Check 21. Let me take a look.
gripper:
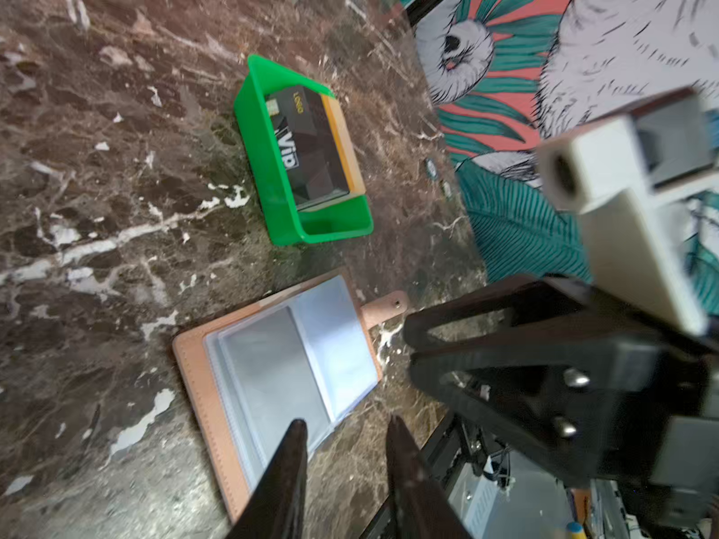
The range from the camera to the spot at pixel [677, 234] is 12.8 cm.
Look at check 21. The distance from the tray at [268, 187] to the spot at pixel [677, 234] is 21.6 cm.
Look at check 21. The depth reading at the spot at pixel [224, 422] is 16.4 cm.
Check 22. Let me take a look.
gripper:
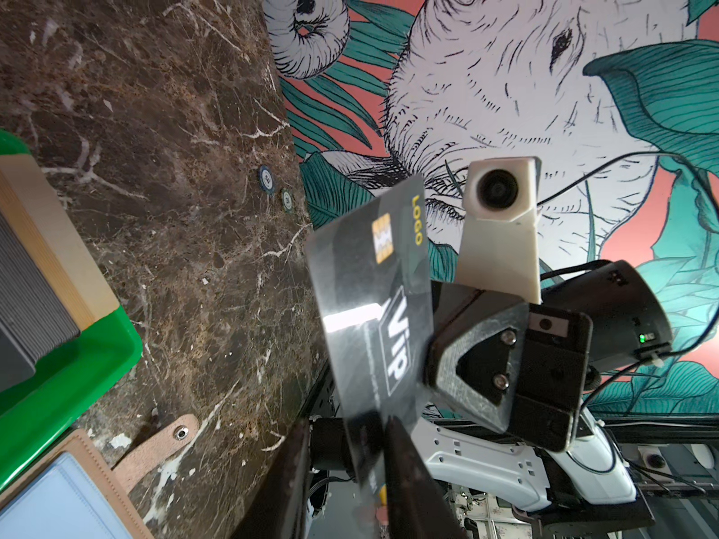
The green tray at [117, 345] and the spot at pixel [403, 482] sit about 19.6 cm from each other.
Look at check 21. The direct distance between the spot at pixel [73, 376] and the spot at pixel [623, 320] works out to 23.2 cm.
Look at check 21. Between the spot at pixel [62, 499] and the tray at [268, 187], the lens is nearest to the spot at pixel [62, 499].
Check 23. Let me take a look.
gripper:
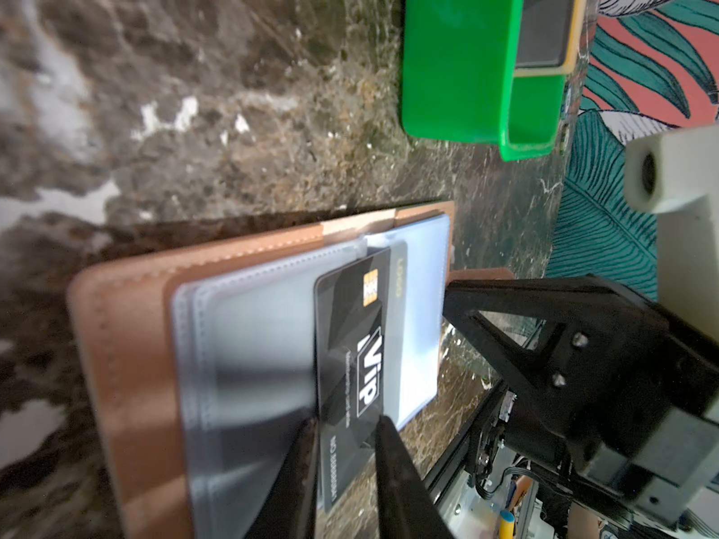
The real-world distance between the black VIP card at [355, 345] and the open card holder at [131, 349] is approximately 6.7 cm.
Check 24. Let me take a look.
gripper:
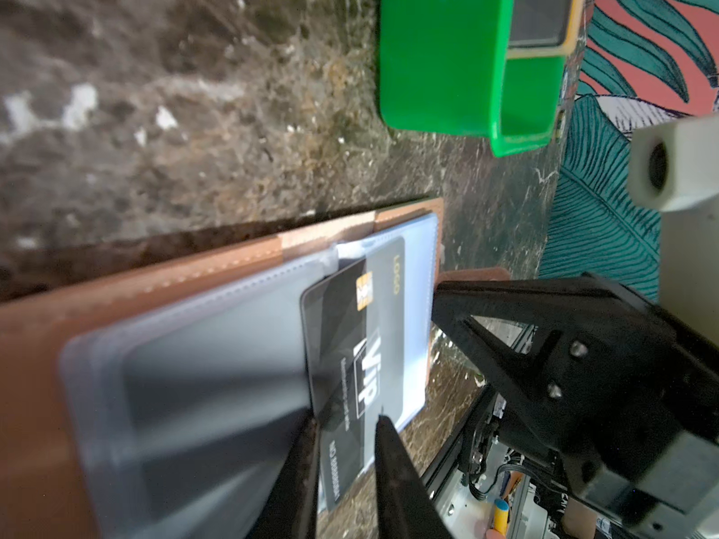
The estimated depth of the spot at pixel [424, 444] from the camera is 22.0 cm.
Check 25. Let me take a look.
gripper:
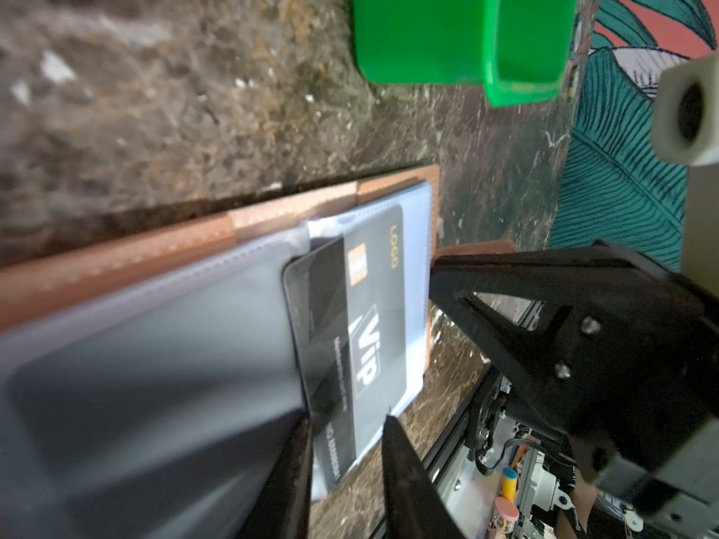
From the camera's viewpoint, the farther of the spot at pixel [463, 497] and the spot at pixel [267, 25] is the spot at pixel [463, 497].
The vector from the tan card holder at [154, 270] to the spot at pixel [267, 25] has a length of 5.5 cm.
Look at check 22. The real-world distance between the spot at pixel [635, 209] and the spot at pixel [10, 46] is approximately 78.9 cm.
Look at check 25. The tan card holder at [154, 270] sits 5.1 cm from the camera.
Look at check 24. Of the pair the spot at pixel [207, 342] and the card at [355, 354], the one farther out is the card at [355, 354].
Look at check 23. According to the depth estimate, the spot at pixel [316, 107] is 8.6 cm from the camera.
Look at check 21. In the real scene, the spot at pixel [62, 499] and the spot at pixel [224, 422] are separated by 6.5 cm, point to point.
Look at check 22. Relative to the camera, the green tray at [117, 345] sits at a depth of 18.2 cm.
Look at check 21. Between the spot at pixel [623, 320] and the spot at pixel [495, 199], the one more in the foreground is the spot at pixel [623, 320].
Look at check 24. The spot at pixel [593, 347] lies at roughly 12.9 cm from the camera.
